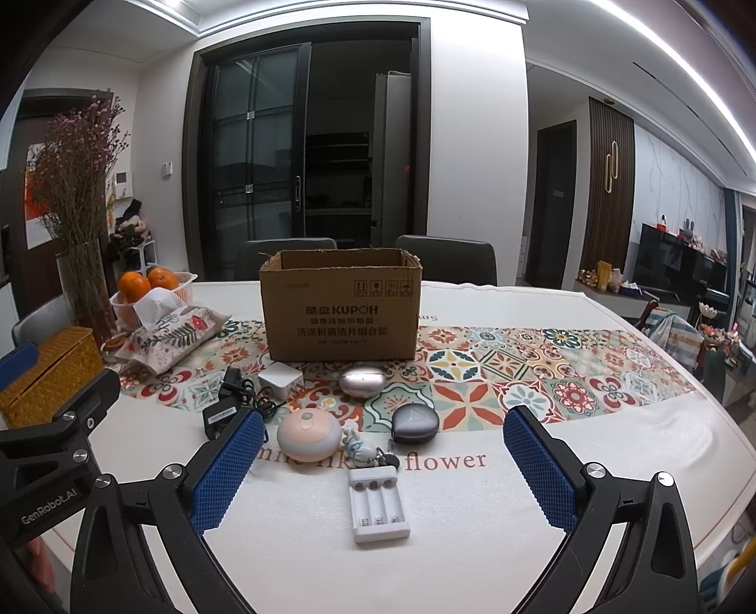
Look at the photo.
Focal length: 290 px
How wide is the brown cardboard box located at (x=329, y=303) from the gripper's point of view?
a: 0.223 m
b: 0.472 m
a
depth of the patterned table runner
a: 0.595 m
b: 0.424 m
b
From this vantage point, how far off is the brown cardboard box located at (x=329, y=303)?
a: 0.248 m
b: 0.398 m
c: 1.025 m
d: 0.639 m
b
